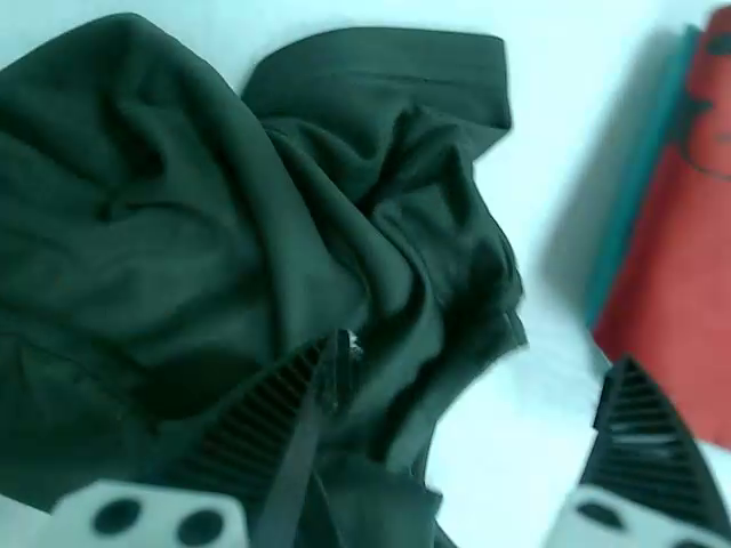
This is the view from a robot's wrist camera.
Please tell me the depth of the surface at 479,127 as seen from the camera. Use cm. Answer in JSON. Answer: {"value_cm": 19.0}
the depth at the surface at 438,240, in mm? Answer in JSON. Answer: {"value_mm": 184}
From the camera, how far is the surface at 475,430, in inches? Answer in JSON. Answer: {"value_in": 8.4}
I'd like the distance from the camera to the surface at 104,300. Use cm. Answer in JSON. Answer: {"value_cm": 17.7}
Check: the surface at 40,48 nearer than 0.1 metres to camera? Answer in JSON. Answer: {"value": false}
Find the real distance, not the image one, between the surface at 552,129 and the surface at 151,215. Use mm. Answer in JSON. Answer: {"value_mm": 149}
